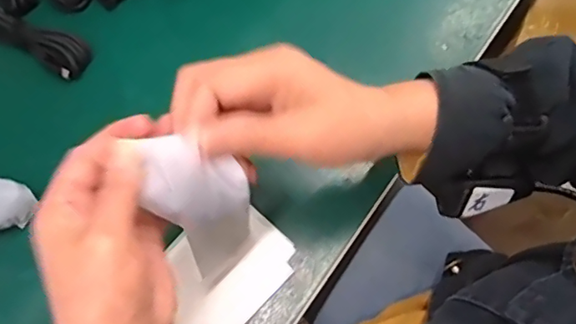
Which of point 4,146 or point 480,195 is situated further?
point 4,146

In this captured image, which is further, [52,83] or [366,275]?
[366,275]

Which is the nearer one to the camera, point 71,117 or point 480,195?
point 480,195

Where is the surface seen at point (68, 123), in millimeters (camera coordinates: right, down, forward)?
(-192, -34, 473)

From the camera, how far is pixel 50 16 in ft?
1.607

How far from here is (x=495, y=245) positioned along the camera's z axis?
2.693ft

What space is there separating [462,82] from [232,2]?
27.0 cm

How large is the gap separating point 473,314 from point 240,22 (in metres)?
0.360

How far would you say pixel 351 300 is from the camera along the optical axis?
1.744ft

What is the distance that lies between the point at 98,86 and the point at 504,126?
0.345 meters

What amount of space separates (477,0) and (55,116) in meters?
0.393

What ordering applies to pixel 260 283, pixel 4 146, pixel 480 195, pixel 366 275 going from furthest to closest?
pixel 366 275, pixel 4 146, pixel 260 283, pixel 480 195

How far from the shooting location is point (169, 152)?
0.277 meters

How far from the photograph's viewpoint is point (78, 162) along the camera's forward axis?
0.956ft

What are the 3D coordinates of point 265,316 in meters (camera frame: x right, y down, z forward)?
(-0.017, 0.117, 0.409)

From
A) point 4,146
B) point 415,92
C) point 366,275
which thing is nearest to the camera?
point 415,92

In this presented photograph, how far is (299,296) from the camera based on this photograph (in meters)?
0.412

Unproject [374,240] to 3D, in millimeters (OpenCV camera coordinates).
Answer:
(87, 79, 544)

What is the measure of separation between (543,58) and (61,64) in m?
0.373

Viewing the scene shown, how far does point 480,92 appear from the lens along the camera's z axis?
32.8cm

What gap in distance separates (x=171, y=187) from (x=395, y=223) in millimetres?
305

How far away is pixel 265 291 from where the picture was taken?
0.405 metres

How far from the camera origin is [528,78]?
1.101 ft
